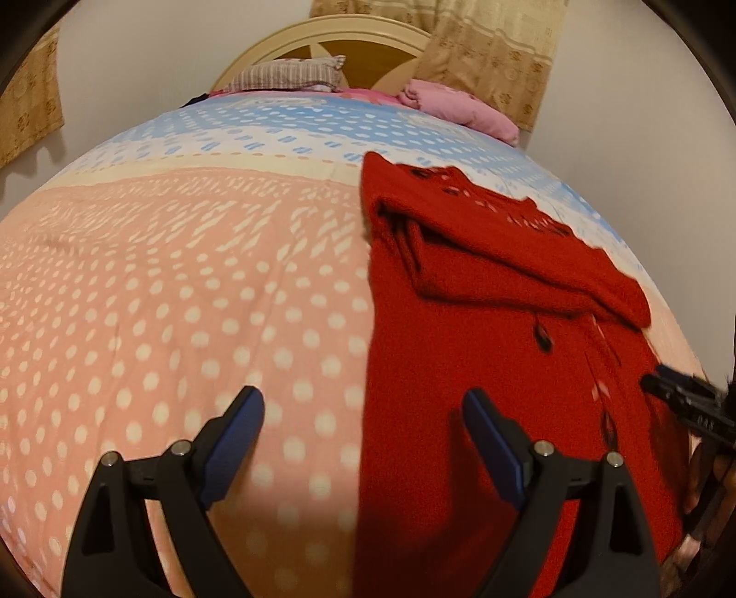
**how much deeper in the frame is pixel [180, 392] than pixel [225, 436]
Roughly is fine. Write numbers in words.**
three centimetres

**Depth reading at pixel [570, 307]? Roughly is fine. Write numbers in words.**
nineteen centimetres

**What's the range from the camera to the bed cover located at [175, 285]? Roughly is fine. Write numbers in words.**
fifteen centimetres

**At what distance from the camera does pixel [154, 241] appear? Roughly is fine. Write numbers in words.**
eighteen centimetres

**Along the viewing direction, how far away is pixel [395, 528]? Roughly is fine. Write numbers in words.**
nine centimetres

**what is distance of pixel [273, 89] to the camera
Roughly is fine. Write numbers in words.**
one hundred two centimetres

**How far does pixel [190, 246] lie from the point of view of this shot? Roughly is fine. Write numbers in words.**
eighteen centimetres

